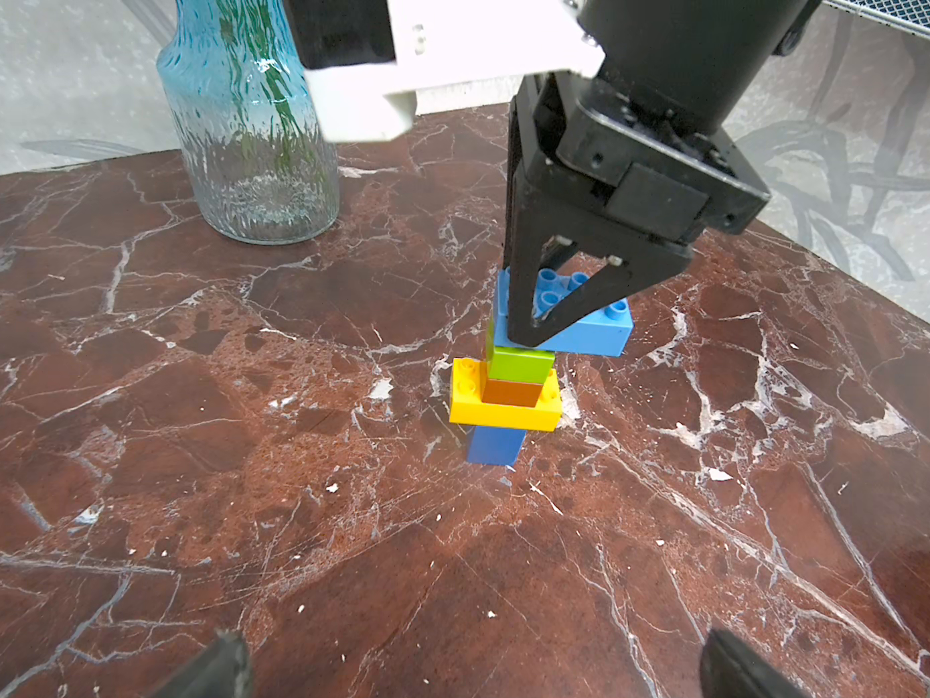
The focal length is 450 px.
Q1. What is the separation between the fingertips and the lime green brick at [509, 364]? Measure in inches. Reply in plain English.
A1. Approximately 6.1 in.

